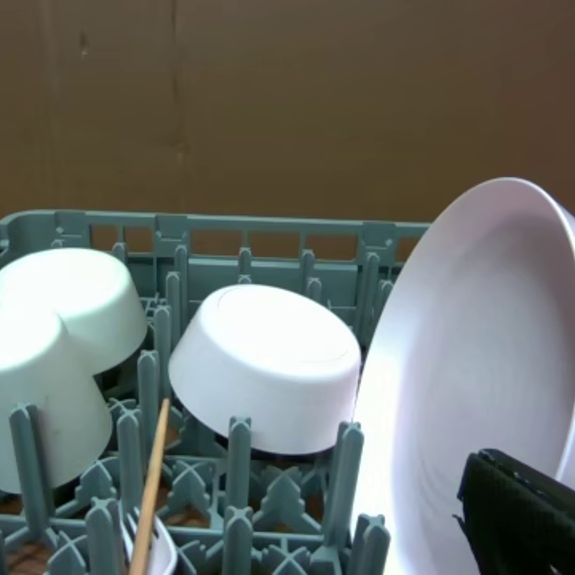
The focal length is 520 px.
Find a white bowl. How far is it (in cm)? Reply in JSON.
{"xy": [265, 356], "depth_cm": 27.4}
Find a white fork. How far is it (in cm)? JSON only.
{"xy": [163, 548], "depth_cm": 24.3}
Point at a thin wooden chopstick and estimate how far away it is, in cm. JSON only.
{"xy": [146, 519], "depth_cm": 24.5}
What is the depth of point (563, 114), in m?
0.527
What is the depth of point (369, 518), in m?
0.197
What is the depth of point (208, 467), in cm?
30.0
